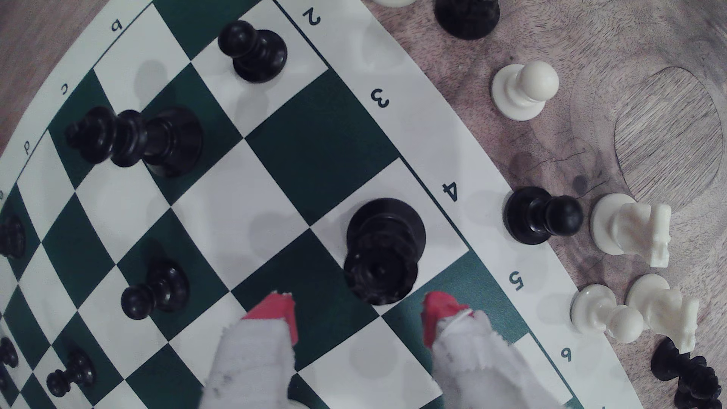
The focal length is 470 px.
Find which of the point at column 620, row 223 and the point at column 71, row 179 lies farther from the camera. point at column 71, row 179
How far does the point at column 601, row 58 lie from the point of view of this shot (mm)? 142
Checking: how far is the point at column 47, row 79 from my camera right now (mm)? 151
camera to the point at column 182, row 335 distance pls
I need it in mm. 157
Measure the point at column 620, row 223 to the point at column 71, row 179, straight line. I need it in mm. 209
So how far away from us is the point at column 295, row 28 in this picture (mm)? 145
